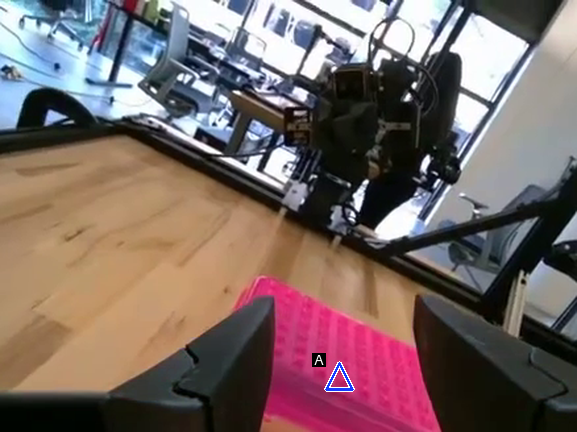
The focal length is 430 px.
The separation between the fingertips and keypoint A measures 20 centimeters.
